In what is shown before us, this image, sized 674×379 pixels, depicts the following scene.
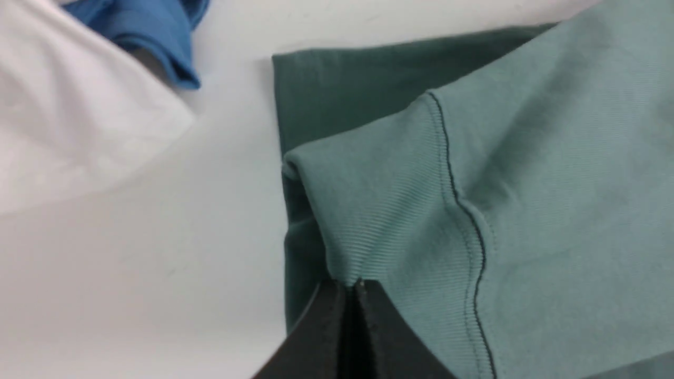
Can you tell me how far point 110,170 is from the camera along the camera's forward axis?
0.790 feet

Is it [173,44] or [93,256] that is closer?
[173,44]

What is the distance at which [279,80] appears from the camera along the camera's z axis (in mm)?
246

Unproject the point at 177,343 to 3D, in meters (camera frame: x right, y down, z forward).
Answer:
(-0.086, 0.079, 0.254)

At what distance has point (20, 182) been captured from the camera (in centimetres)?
25.1

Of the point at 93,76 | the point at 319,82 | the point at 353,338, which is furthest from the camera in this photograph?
the point at 319,82

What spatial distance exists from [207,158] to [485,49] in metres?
0.152

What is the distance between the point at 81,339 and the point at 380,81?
8.33 inches

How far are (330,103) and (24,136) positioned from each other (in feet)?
0.498

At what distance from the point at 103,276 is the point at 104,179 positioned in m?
0.053

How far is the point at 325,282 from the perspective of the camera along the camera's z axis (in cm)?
11.2

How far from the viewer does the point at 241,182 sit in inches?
9.83

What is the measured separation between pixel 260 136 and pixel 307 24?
0.063 meters

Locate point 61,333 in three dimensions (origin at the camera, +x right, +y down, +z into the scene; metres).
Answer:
(-0.151, 0.075, 0.261)

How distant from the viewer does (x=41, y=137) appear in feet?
0.761

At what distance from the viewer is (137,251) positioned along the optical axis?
25.6cm

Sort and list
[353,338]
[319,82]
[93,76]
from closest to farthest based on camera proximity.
[353,338]
[93,76]
[319,82]

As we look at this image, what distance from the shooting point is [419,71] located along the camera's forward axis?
9.47 inches

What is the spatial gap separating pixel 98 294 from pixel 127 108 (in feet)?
0.351

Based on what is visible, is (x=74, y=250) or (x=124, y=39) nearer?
(x=124, y=39)

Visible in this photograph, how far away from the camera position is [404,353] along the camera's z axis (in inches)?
3.20

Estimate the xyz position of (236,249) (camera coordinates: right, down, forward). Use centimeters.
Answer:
(-5.4, 2.9, 25.0)

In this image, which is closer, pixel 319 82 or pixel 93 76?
pixel 93 76
